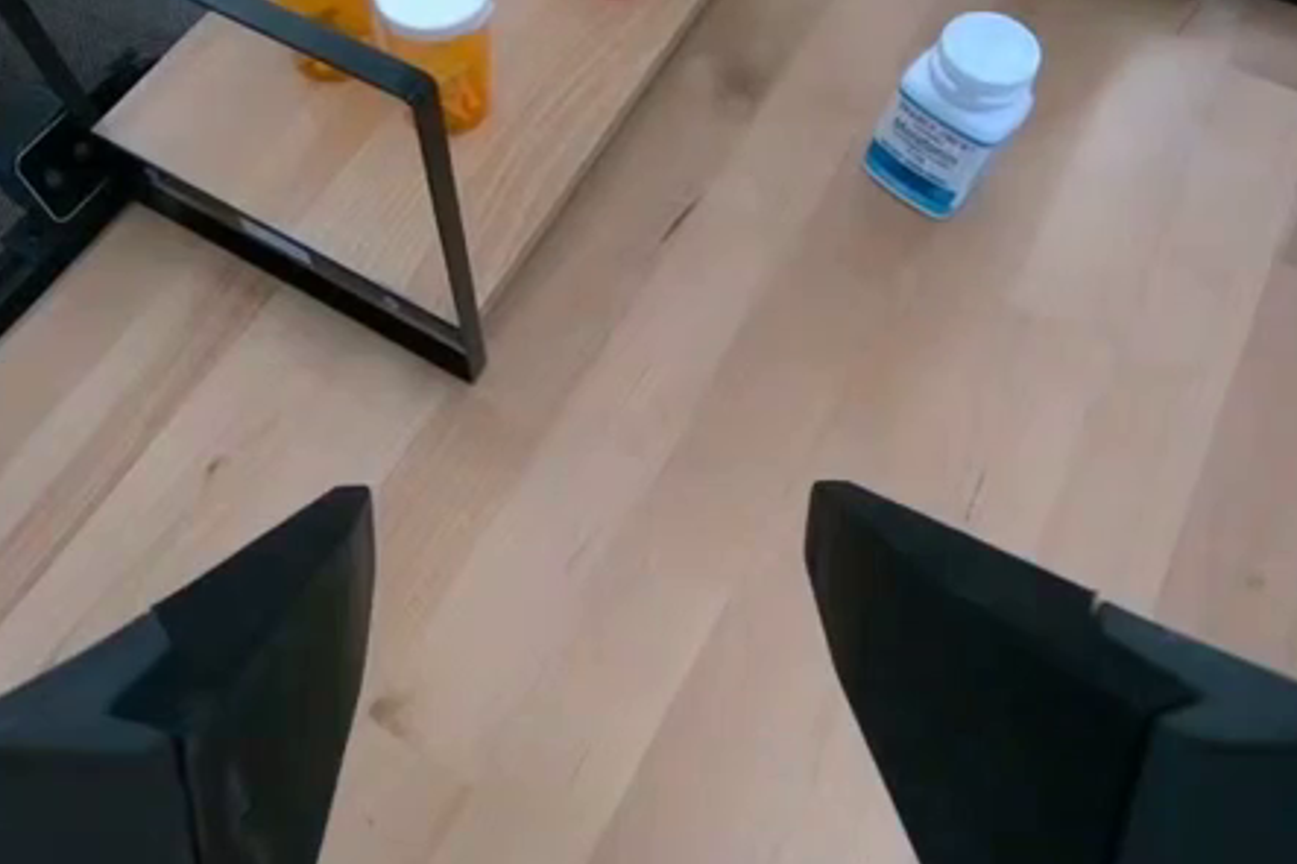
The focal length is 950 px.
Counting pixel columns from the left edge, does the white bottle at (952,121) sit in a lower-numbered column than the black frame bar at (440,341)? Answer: no
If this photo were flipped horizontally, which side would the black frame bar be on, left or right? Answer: right
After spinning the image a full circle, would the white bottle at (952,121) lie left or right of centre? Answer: right
